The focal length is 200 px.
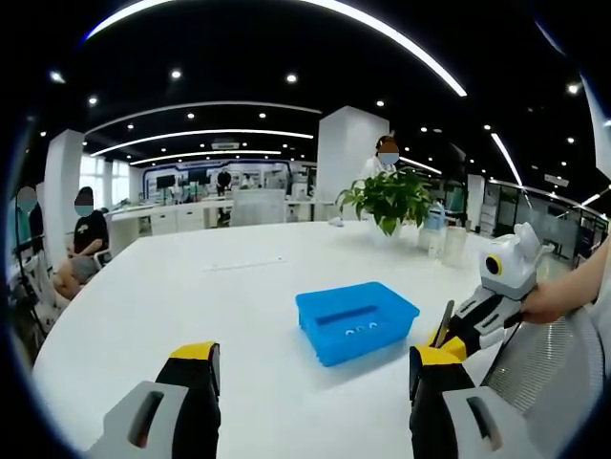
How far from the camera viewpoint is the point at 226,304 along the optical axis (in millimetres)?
362

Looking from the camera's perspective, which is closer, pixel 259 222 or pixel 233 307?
pixel 233 307

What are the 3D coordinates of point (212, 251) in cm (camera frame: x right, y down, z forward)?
(-36.8, 0.9, 64.5)

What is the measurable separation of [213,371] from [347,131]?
3344mm

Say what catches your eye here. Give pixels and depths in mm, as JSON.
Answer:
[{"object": "blue container", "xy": [356, 320], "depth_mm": 335}, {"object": "potted plant", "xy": [388, 195], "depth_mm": 686}, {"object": "white table", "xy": [190, 288], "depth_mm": 400}]

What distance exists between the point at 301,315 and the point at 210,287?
25.8 centimetres

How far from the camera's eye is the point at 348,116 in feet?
8.89

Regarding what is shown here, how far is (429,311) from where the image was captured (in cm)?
36.1

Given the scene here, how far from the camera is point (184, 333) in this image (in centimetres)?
26.1

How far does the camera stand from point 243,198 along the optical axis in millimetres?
1546

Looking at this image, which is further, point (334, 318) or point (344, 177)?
point (344, 177)

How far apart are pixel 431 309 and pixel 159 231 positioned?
9.129ft

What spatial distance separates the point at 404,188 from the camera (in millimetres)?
676

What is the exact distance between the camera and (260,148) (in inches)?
180.51

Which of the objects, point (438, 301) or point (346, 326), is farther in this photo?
point (438, 301)

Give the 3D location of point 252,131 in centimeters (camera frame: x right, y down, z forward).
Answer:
(-151.3, -278.3, 400.4)

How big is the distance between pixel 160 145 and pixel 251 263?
5791mm

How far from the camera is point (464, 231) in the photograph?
55.8cm
